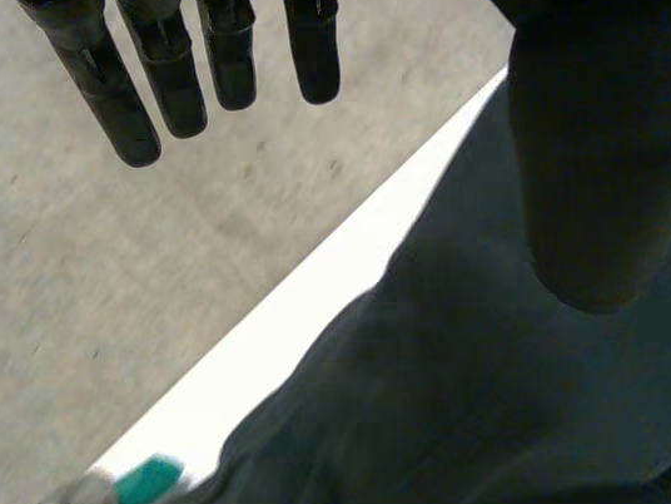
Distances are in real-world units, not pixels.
distance between pixel (203, 352) and pixel (266, 182) = 10.0 inches
farther of pixel (203, 352) and pixel (478, 45) = Pixel (478, 45)
pixel (282, 85) z-depth = 27.9 inches
depth diff pixel (266, 182) - pixel (58, 153) = 5.1 inches
pixel (9, 435) z distance from camera = 22.0 inches
pixel (128, 213) range from camera = 24.1 inches
